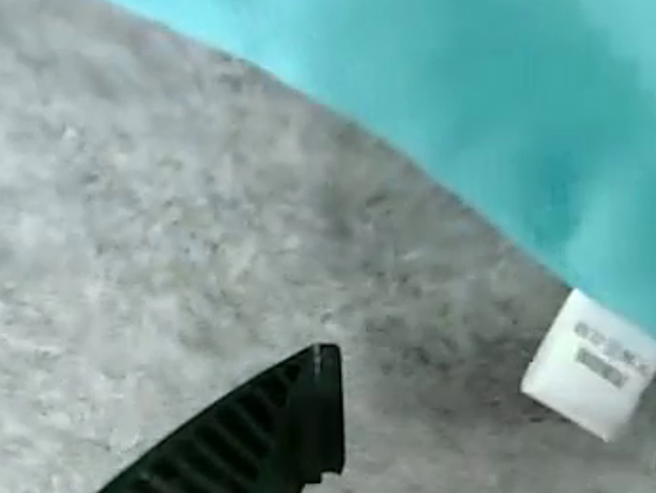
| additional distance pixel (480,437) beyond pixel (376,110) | 1.1 in |
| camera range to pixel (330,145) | 4.6 in |
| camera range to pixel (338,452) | 4.9 in |
